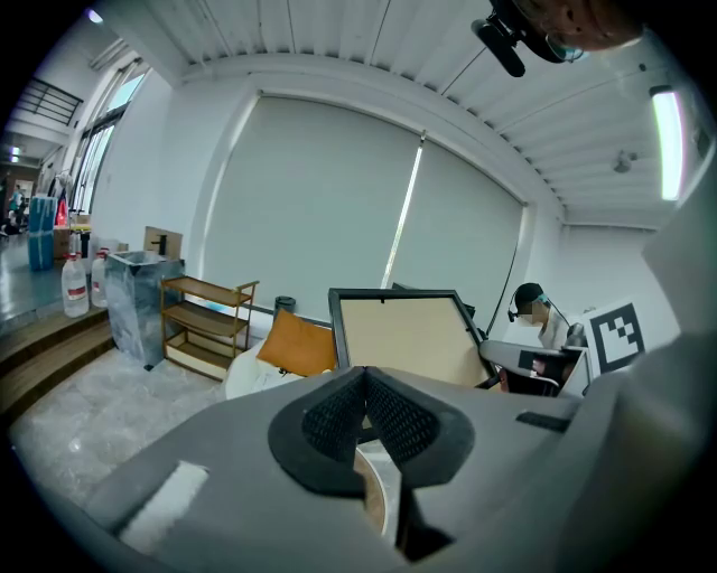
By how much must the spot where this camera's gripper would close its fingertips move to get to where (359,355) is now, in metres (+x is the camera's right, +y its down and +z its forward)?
(-0.008, 0.017, 0.049)

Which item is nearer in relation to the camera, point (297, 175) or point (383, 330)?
point (383, 330)

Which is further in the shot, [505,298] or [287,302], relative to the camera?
[505,298]

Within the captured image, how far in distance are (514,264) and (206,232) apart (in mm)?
3476

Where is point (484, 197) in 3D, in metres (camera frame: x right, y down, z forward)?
(1.394, -0.963, 1.497)

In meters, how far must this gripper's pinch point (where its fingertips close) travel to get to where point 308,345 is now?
1.129

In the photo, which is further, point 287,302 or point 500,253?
point 500,253

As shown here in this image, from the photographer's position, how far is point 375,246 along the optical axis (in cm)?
144.9

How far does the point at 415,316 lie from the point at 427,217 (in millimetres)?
1531

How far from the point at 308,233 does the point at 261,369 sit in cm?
107.9

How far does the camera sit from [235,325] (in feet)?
3.095

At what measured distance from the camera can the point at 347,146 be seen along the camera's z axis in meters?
1.208

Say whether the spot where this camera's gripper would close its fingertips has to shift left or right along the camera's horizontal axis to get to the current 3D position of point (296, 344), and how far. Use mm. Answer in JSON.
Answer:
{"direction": "left", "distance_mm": 440}

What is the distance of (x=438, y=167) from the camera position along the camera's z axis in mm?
1361

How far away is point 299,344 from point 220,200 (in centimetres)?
139.5

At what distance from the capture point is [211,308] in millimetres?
1122

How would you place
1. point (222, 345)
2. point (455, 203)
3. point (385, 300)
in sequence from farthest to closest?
point (455, 203), point (222, 345), point (385, 300)

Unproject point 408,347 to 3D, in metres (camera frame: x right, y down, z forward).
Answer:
(0.055, 0.072, 0.179)

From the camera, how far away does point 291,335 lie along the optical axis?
1108mm

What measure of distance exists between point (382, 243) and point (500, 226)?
151.5 cm

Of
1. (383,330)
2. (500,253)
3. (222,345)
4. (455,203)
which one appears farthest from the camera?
(500,253)

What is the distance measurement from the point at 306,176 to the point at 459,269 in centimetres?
172.7

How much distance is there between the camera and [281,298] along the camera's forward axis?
1.283 meters

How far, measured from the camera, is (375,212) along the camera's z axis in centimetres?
138.0

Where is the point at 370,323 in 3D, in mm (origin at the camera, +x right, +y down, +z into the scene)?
(13, 44, 183)

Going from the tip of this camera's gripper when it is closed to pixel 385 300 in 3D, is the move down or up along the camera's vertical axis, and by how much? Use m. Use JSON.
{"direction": "up", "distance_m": 0.033}

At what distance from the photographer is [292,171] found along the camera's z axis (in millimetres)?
1193
